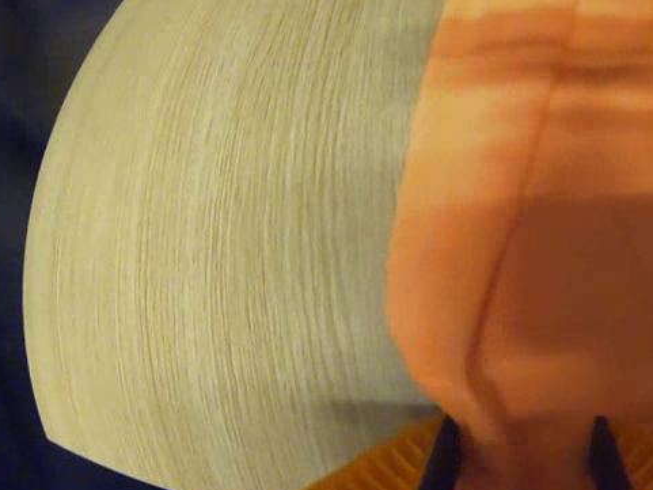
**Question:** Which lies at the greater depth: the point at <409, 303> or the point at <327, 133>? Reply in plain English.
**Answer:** The point at <327, 133> sits farther back.

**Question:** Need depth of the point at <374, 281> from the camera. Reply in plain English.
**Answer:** Maybe 17.5cm.

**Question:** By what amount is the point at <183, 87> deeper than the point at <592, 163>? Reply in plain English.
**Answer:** 13.1cm behind.

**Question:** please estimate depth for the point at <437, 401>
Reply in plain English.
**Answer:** Around 14.6cm.

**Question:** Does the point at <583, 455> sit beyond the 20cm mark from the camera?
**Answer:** No

